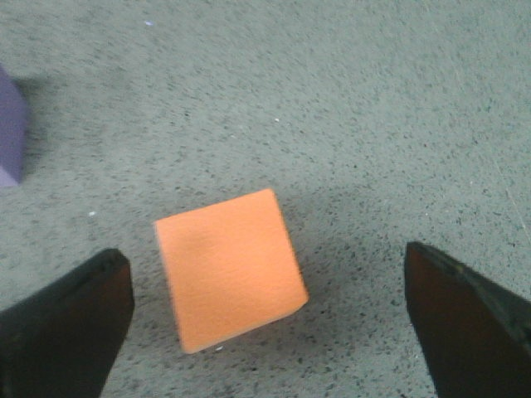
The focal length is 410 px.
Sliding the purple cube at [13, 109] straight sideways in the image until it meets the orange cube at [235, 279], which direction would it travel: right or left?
right
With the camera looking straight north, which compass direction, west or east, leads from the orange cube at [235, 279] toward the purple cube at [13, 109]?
west
